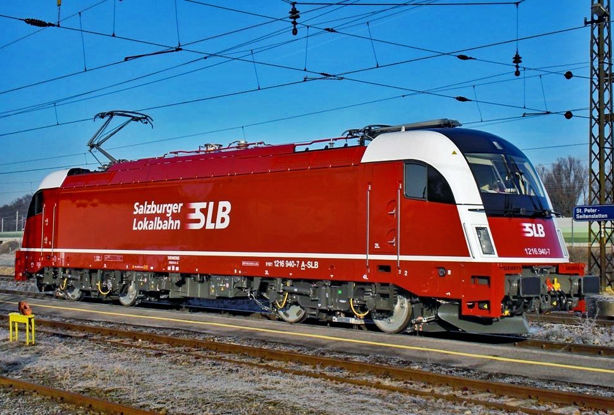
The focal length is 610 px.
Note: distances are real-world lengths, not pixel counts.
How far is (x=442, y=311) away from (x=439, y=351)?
1.33m

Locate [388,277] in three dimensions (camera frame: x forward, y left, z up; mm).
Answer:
(12133, -1618, -1386)

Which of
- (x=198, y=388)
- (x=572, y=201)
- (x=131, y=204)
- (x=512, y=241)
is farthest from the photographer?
(x=572, y=201)

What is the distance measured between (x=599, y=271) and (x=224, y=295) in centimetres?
1445

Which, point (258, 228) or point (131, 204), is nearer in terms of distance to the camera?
point (258, 228)

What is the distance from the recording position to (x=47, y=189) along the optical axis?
2116 cm

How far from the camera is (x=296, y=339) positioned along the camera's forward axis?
12258 millimetres

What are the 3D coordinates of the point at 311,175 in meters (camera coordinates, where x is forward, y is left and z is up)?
(13.72, -0.10, 0.72)

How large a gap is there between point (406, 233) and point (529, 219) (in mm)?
2313

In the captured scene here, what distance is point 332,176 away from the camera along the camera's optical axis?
13.3 m

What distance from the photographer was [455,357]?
10297 mm

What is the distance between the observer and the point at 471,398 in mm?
7750

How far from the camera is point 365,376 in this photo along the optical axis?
29.8ft

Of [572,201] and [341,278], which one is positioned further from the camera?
[572,201]

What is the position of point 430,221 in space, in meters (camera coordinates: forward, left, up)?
(11.59, -2.34, -0.27)

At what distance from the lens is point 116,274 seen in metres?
18.6

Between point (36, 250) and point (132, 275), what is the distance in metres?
5.24

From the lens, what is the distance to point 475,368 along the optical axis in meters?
9.53

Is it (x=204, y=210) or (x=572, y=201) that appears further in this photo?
(x=572, y=201)

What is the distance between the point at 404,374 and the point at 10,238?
76.3 metres

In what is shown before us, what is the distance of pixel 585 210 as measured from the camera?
1894 centimetres

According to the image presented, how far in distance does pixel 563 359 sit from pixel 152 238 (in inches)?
445

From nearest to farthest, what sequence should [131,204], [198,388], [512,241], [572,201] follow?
[198,388] → [512,241] → [131,204] → [572,201]
